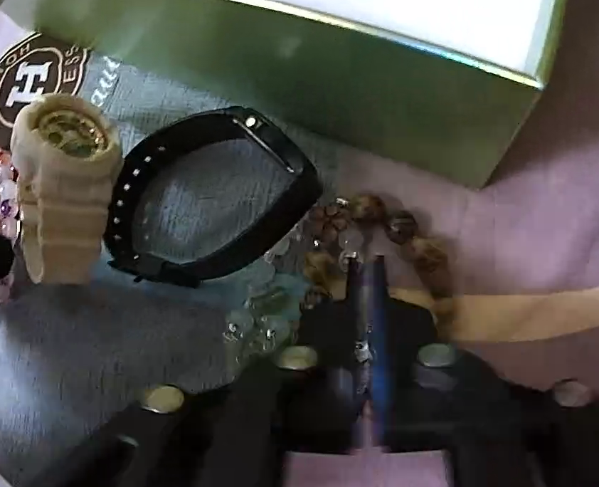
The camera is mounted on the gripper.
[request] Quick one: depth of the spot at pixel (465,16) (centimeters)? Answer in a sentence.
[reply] The estimated depth of the spot at pixel (465,16) from the camera is 14.4 centimeters.
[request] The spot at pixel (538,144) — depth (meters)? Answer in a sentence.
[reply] The camera sees the spot at pixel (538,144) at a depth of 0.129 meters.
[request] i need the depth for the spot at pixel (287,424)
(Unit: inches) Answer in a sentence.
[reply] The range from the camera to the spot at pixel (287,424) is 3.0 inches.
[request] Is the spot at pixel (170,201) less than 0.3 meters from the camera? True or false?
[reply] true
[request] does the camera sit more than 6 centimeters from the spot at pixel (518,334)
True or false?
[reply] true
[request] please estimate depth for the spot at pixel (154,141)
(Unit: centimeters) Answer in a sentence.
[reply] The range from the camera to the spot at pixel (154,141) is 15.0 centimeters.
